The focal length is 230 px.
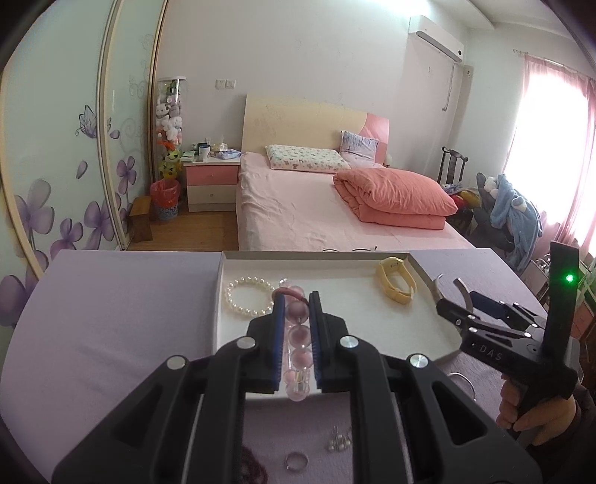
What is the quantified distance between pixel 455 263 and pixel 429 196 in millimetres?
886

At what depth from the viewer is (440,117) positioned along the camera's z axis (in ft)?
7.127

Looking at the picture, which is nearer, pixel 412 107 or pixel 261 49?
pixel 261 49

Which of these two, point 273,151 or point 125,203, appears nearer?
point 125,203

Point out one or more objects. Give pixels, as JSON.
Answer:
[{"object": "pink bead bracelet", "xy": [297, 346]}, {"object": "small ring", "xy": [297, 462]}]

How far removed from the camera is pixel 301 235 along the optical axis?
1.002 m

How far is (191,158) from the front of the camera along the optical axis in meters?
1.592

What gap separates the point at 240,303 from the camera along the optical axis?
280mm

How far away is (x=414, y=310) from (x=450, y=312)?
0.500 feet

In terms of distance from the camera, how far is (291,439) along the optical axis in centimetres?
15.4

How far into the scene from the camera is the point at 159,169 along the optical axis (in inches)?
66.79

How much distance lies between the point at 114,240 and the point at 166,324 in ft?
4.713

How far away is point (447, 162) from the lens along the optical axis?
2.155 m

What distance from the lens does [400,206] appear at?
113.4 cm

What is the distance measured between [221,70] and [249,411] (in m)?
2.194

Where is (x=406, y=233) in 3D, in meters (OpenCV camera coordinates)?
(0.610, -0.052, 1.182)

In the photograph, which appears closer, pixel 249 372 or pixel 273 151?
pixel 249 372

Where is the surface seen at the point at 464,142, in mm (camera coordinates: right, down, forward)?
(2127, -1287, 2117)
